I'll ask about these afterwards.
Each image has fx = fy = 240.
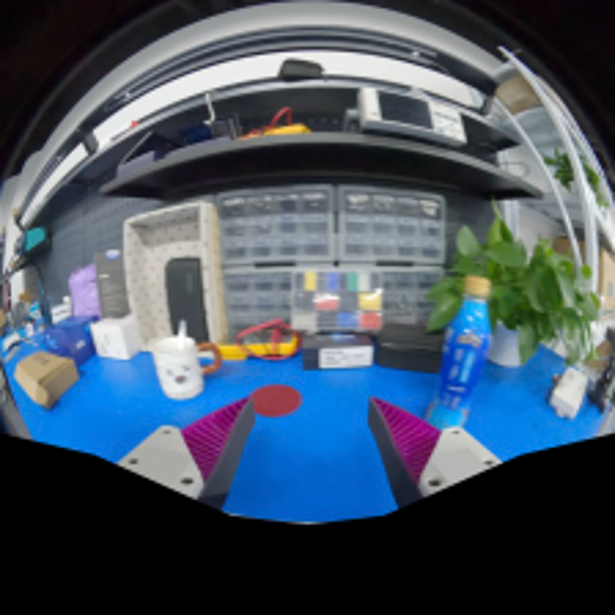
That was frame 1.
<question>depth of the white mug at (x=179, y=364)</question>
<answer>Depth: 336 millimeters.</answer>
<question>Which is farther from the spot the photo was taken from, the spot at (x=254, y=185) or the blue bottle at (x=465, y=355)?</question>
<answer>The spot at (x=254, y=185), by depth.</answer>
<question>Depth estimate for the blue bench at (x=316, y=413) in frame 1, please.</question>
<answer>Roughly 342 millimeters from the viewpoint.</answer>
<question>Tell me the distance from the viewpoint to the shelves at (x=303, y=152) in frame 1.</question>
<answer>Somewhere near 404 millimeters.</answer>
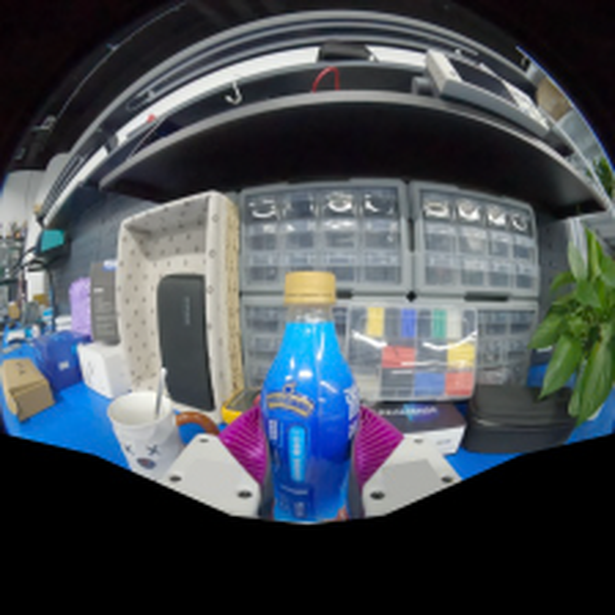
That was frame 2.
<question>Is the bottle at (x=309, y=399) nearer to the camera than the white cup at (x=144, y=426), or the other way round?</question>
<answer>Closer: the bottle</answer>
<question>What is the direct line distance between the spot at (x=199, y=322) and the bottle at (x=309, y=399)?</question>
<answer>My estimate is 268 millimeters.</answer>
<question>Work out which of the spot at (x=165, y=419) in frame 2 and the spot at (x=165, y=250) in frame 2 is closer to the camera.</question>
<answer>The spot at (x=165, y=419) in frame 2 is nearer.</answer>
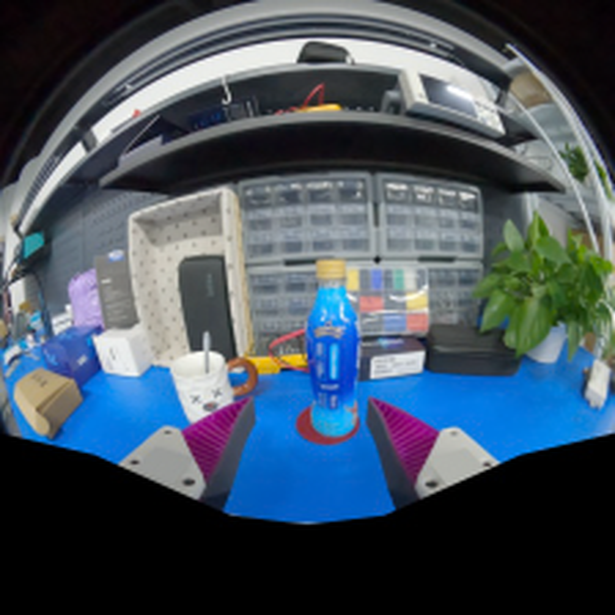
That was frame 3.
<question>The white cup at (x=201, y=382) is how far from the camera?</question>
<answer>I'd estimate 267 millimeters.</answer>
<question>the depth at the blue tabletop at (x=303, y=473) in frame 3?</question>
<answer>I'd estimate 223 millimeters.</answer>
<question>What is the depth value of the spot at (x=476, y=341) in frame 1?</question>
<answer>About 201 millimeters.</answer>
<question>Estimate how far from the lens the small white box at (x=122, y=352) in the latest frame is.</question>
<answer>The camera is 402 millimeters from the small white box at (x=122, y=352) in the latest frame.</answer>
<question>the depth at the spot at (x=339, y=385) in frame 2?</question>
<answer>Roughly 100 millimeters from the viewpoint.</answer>
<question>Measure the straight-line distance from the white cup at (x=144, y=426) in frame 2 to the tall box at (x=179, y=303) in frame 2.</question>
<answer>Looks like 201 millimeters.</answer>
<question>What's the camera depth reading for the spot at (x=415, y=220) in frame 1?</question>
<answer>Somewhere near 512 millimeters.</answer>
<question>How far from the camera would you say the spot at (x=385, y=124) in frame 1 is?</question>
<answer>It's roughly 307 millimeters from the lens.</answer>
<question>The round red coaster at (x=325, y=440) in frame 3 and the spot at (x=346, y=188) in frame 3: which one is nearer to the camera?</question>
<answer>That's the round red coaster at (x=325, y=440) in frame 3.</answer>
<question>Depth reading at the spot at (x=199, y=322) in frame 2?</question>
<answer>Approximately 313 millimeters.</answer>
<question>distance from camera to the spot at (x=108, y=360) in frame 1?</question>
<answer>It's 450 millimeters away.</answer>
